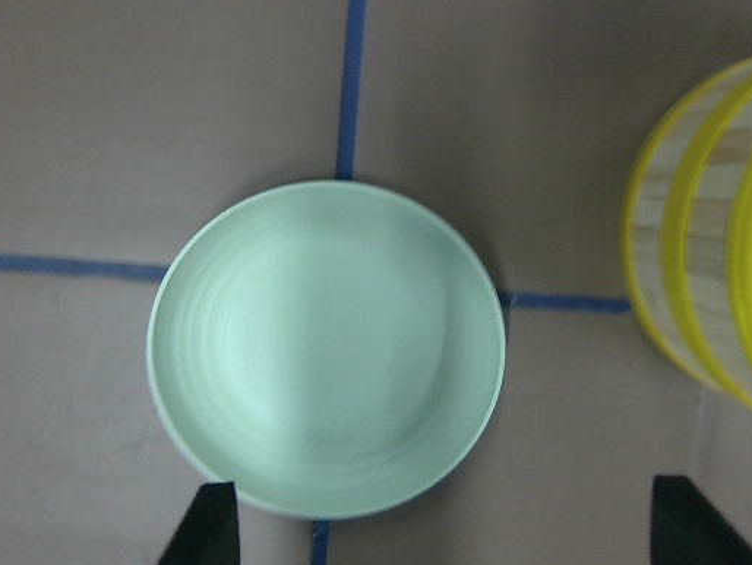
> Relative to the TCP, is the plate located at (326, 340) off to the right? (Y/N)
N.
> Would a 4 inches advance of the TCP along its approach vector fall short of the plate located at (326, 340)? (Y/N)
Y.
